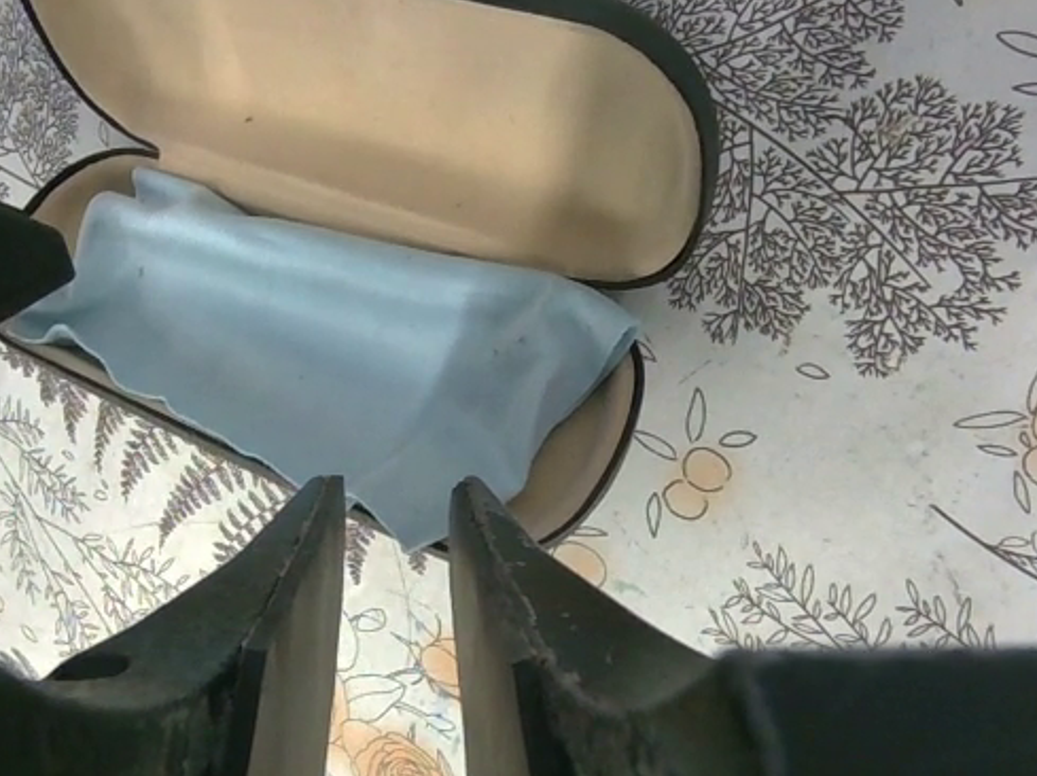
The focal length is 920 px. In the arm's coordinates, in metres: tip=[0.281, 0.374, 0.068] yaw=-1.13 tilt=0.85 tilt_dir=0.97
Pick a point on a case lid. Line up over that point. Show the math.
Case lid: pixel (425, 98)
Going straight down, the gripper lands at: (475, 455)
Gap right in the picture ≈ -0.019 m
Gap up in the picture ≈ 0.068 m
Picture right, in the arm's axes = (cos(yaw), sin(yaw)) = (cos(-1.13), sin(-1.13)) = (0.427, -0.904)
Picture up, in the arm's axes = (-sin(yaw), cos(yaw)) = (0.904, 0.427)
Move = gap right × picture right + gap up × picture up = -0.019 × (0.427, -0.904) + 0.068 × (0.904, 0.427) = (0.053, 0.046) m
New position = tip + move = (0.281, 0.374) + (0.053, 0.046) = (0.334, 0.420) m
Distance to move = √(0.053² + 0.046²) = 0.070 m
Lined up before moving (within 0.02 m)? 0.070 ≥ 0.02, so no
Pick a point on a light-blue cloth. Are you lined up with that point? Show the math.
Light-blue cloth: pixel (387, 363)
Going straight down, the gripper lands at: (475, 455)
Gap right in the picture ≈ -0.025 m
Gap up in the picture ≈ 0.015 m
Picture right, in the arm's axes = (cos(yaw), sin(yaw)) = (cos(-1.13), sin(-1.13)) = (0.427, -0.904)
Picture up, in the arm's axes = (-sin(yaw), cos(yaw)) = (0.904, 0.427)
Move = gap right × picture right + gap up × picture up = -0.025 × (0.427, -0.904) + 0.015 × (0.904, 0.427) = (0.003, 0.029) m
New position = tip + move = (0.281, 0.374) + (0.003, 0.029) = (0.284, 0.403) m
Distance to move = √(0.003² + 0.029²) = 0.029 m
Lined up (within 0.02 m)? 0.029 ≥ 0.02, so no
